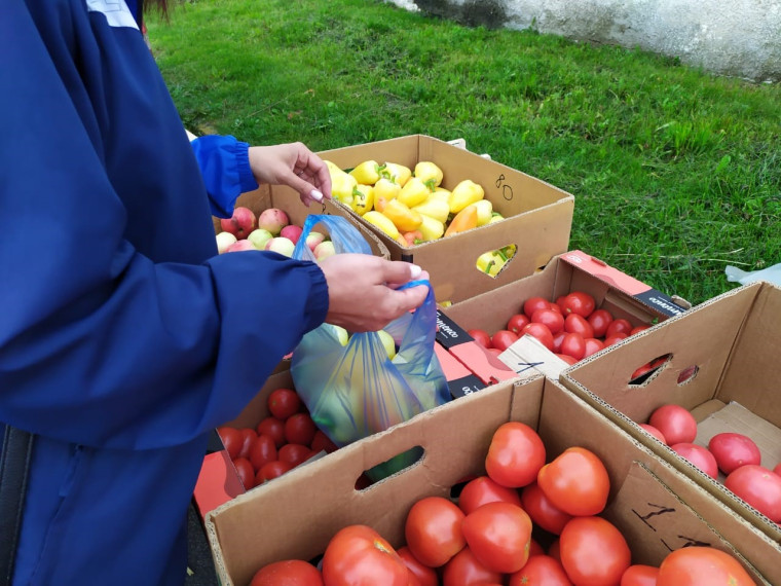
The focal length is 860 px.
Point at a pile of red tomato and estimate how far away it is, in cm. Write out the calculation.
Position in the image: (506, 533)
Endpoints: (259, 570), (732, 557)
Apparent size = sqrt((732 - 259)^2 + (570 - 557)^2) = 473 px
Real size: about 44.5 cm
Depth = focal length * real size / apparent size = 860 * 44.5 / 473 = 80.9 cm
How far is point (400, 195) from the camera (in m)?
1.486
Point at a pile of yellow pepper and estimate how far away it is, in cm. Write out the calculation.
Position in the image: (417, 204)
Endpoints: (327, 165), (514, 247)
Apparent size = sqrt((514 - 327)^2 + (247 - 165)^2) = 204 px
Real size: about 35.1 cm
Depth = focal length * real size / apparent size = 860 * 35.1 / 204 = 148.0 cm
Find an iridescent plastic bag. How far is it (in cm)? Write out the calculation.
Position in the image: (367, 364)
Endpoints: (336, 218), (389, 473)
Apparent size = sqrt((389 - 336)^2 + (473 - 218)^2) = 260 px
Real size: about 27.9 cm
Depth = focal length * real size / apparent size = 860 * 27.9 / 260 = 92.3 cm
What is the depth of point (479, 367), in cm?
99.6
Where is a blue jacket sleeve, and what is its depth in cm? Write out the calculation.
Position in the image: (224, 171)
Endpoints: (216, 135), (230, 215)
Apparent size = sqrt((230 - 216)^2 + (215 - 135)^2) = 81 px
Real size: about 9.6 cm
Depth = focal length * real size / apparent size = 860 * 9.6 / 81 = 101.9 cm
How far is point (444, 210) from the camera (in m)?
1.474
